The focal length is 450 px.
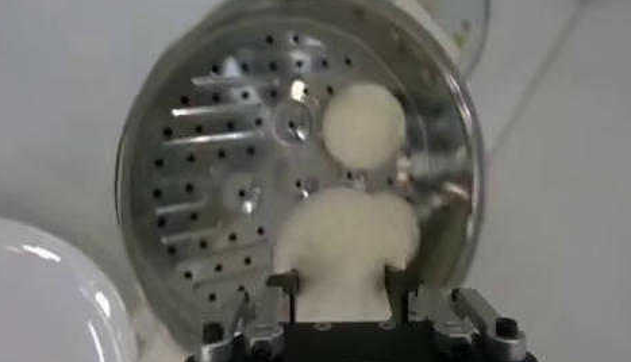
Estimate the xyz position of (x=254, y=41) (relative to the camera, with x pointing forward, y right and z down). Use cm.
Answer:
(37.2, -5.1, -11.7)

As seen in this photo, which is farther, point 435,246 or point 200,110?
point 435,246

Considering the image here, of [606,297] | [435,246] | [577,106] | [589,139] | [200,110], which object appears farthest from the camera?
[577,106]

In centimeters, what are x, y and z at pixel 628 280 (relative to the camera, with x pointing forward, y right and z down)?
(42.8, 30.8, 9.7)

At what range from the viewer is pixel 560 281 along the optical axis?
1.588ft

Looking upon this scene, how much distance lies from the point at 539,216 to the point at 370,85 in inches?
12.55

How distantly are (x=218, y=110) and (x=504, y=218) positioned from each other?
427 millimetres

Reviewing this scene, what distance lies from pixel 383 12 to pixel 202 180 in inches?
7.66

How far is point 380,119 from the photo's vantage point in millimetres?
363

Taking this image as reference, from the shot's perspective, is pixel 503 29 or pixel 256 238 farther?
pixel 503 29

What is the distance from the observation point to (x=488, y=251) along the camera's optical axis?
1.946ft

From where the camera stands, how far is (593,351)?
41.3 centimetres

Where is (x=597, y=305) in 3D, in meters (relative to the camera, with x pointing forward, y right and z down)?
(0.436, 0.282, 0.125)

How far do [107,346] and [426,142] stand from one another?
1.246 ft

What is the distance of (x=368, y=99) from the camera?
37.0 centimetres

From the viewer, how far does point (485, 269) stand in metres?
0.577

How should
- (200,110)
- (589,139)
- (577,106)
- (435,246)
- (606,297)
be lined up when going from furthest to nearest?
(577,106), (589,139), (606,297), (435,246), (200,110)

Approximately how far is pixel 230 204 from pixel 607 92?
536 mm

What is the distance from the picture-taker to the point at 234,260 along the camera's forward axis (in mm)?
373

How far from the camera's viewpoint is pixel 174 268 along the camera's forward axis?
35.2cm

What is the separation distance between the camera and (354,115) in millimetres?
366

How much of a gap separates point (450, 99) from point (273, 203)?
178 mm

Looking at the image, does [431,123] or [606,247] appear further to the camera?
[606,247]
